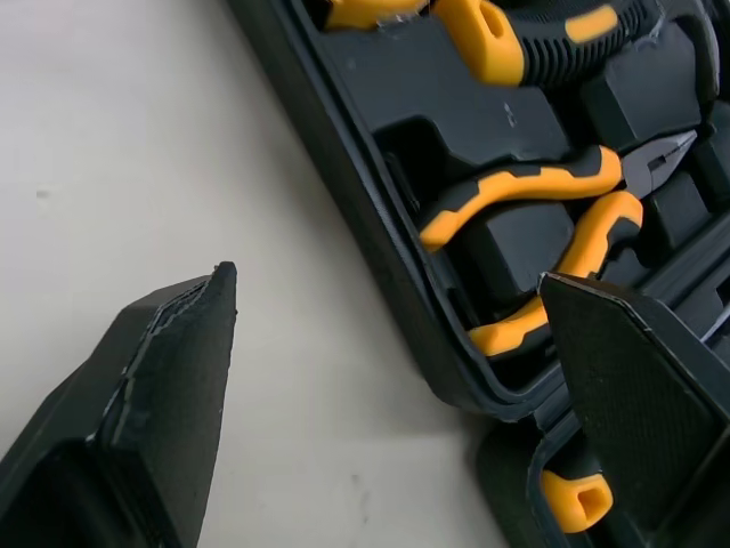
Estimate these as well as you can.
- Between the point at [548, 101] and the point at [615, 465], which is nearer the lens?
- The point at [615, 465]
- please estimate depth for the point at [326, 40]
- About 11.7 centimeters
- Checking: how far is the point at [590, 387] from my camera right now?
- About 8.0 centimeters
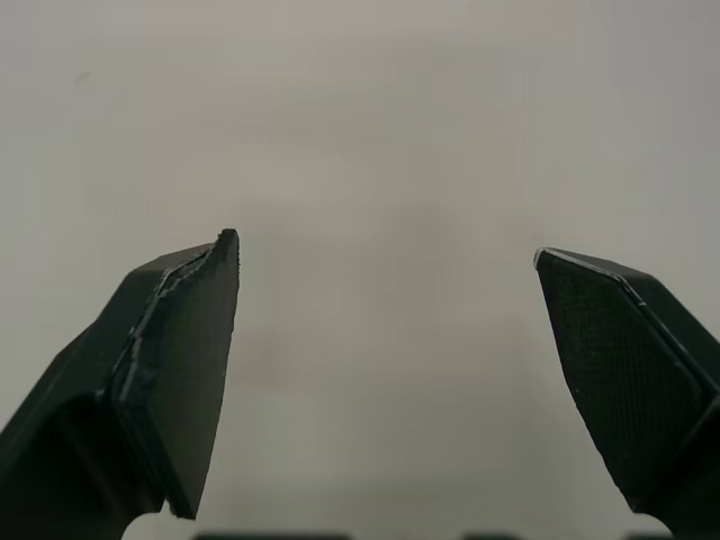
- please estimate depth for the point at [664, 357]
- About 6.0 centimeters
- Checking: how far is the point at [657, 290] from my camera right now?
- About 6.7 centimeters
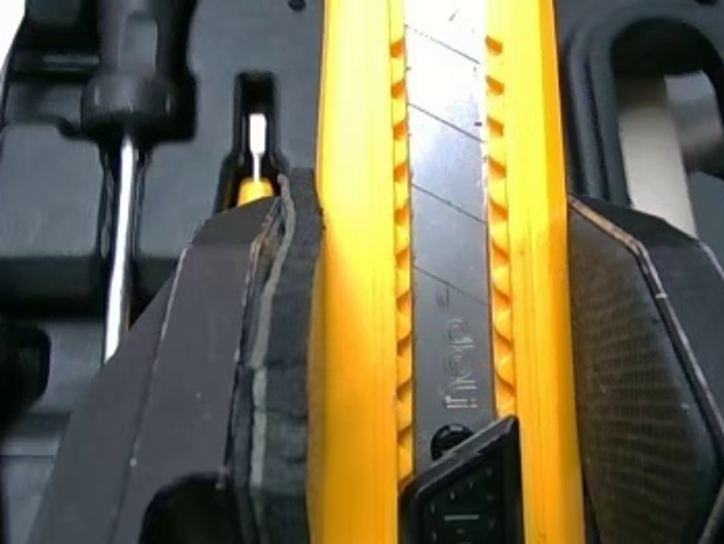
- please estimate depth for the point at [149, 267]
- About 14.8 centimeters
- Checking: how far is the point at [152, 356] from my camera right now?
- About 6.7 centimeters
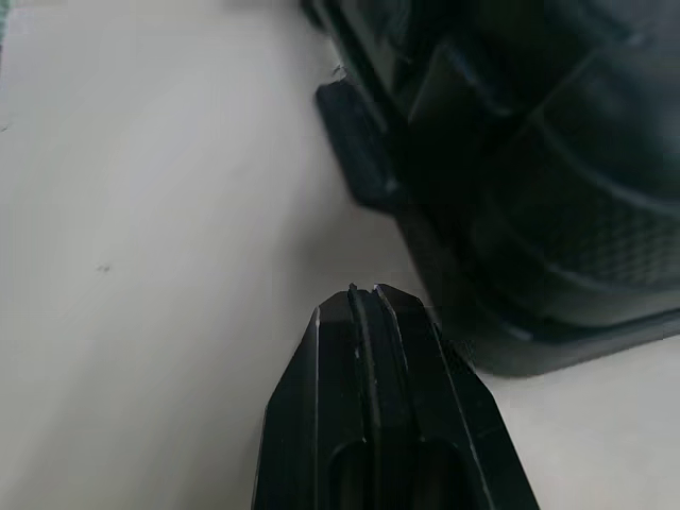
- please estimate depth for the point at [621, 366]
- About 8.5 centimeters
- Checking: how far is the point at [353, 356] from my camera right now?
- About 6.7 centimeters
